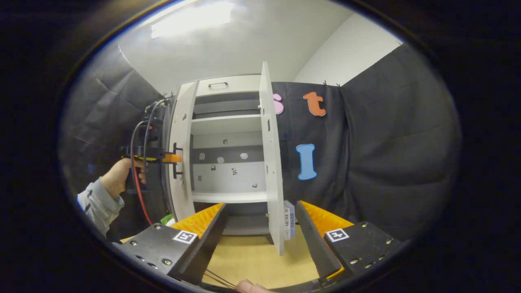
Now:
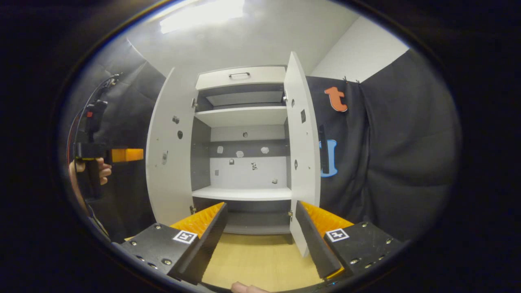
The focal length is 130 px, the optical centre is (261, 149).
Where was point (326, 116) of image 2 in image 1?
[304, 121]
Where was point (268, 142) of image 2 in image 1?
[247, 148]
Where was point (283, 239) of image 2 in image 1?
[264, 239]
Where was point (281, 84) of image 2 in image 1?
[257, 92]
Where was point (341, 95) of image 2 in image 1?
[320, 99]
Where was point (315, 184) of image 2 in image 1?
[277, 187]
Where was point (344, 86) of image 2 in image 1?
[324, 90]
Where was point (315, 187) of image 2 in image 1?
[278, 191]
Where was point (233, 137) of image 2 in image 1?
[213, 144]
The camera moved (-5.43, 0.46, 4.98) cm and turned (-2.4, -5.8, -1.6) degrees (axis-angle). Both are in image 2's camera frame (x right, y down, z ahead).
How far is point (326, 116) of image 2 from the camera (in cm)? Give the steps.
Same point in image 1: (304, 121)
Lens distortion: too large to triangulate
Depth ≈ 94.8 cm
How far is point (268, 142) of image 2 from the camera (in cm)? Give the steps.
Same point in image 1: (247, 148)
Lens distortion: small
Without the rotation = (247, 148) rotated by (2.4, 5.8, 1.6) degrees = (260, 142)
Disparity in x = 260 − 268 = -8 px, too small to triangulate
Depth ≈ 88.9 cm
